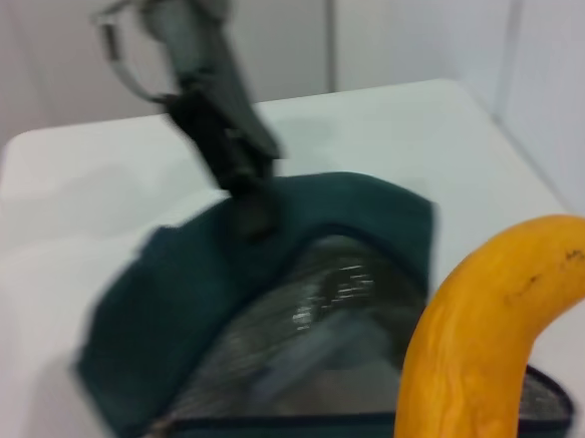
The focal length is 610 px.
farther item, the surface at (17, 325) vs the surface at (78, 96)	surface at (78, 96)
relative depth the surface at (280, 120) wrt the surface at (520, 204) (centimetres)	13
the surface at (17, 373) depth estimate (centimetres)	48
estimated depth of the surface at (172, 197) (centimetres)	67
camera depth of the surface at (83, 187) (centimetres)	69
